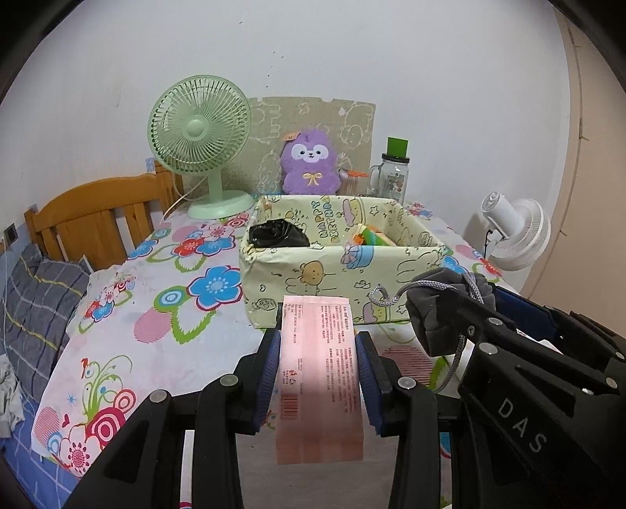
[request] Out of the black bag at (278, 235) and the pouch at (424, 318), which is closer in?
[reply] pouch
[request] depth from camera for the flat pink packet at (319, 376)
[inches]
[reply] 4.2
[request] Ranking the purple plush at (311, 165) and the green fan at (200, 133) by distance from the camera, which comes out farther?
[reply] purple plush
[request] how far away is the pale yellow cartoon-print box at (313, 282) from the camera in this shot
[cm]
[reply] 21.0
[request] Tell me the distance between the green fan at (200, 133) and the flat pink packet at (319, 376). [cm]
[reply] 45.4
